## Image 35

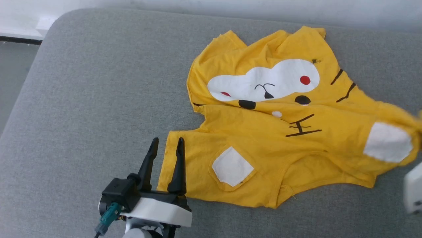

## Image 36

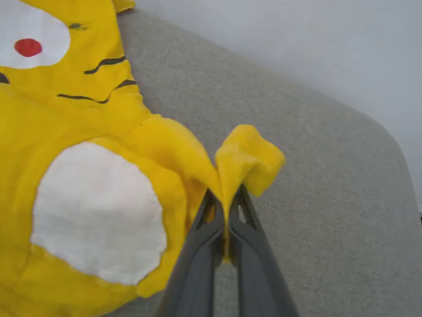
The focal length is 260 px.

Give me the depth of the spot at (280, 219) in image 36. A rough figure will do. The camera is 240 millimeters from the spot at (280, 219) in image 36.
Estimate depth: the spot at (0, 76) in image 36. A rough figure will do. About 205 millimeters.
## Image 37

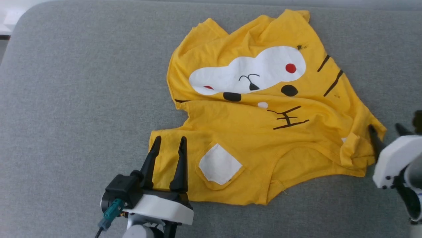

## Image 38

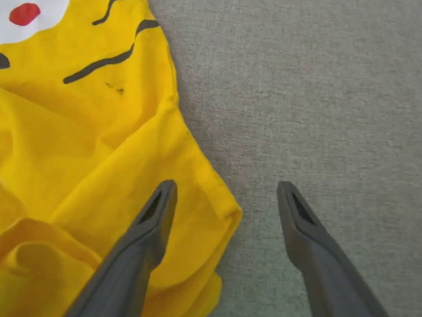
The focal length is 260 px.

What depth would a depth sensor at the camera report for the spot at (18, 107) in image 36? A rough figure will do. 143 millimeters from the camera.
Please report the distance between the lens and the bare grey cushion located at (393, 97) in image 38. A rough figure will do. Estimated at 161 millimeters.
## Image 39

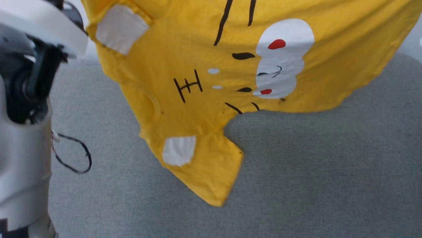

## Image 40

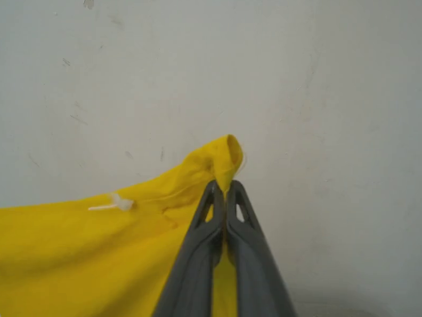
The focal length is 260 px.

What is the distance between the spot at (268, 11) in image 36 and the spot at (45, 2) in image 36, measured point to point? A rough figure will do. approx 292 millimeters
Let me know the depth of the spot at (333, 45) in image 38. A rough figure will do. About 177 millimeters.
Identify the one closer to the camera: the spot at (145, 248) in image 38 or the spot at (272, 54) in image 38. The spot at (145, 248) in image 38, I think.
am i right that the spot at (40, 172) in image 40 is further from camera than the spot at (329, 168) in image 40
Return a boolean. true
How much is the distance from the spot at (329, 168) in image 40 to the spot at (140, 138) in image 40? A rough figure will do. approx 338 millimeters
